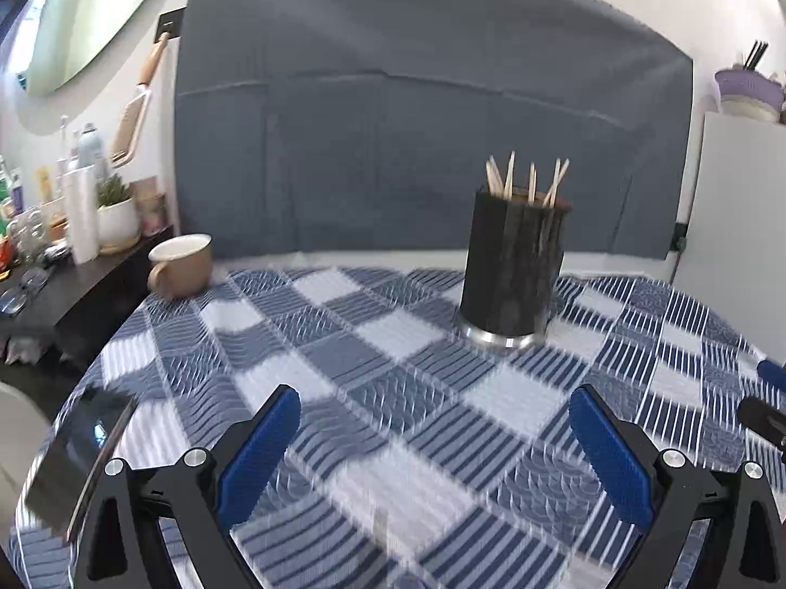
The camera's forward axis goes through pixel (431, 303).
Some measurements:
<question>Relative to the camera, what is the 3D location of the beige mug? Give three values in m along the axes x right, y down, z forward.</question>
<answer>-0.335, -0.030, 0.355</answer>
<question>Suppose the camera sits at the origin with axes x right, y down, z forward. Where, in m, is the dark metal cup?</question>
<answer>0.079, -0.039, 0.320</answer>
